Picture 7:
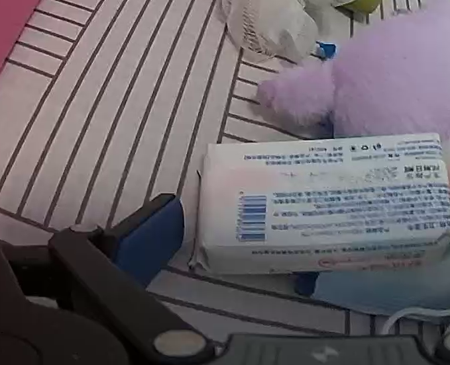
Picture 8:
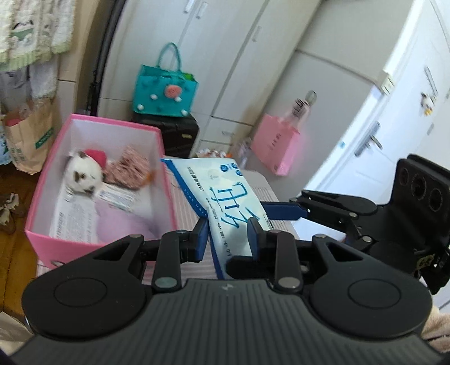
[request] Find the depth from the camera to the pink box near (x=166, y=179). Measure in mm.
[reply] 331 mm
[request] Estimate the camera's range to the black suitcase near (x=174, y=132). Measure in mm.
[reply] 1012 mm
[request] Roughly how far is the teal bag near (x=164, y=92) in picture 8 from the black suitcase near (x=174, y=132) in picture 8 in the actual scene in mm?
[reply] 210 mm
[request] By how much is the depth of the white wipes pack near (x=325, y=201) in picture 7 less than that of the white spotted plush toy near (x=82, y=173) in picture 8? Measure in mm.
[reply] 152 mm
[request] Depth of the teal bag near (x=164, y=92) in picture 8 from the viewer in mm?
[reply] 879 mm
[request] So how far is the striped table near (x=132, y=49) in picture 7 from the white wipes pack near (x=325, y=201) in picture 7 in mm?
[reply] 111 mm
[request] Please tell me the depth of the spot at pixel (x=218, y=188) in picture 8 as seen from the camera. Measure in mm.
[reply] 183 mm
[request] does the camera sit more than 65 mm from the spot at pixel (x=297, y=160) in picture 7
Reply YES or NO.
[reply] YES
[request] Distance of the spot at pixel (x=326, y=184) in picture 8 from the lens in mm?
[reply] 1058 mm
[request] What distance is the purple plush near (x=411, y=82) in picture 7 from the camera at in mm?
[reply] 165 mm
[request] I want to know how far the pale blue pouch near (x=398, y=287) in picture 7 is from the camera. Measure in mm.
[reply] 159 mm
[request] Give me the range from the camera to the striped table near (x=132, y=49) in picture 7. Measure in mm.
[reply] 204 mm
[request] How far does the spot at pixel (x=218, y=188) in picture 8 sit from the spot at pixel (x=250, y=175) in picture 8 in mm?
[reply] 501 mm
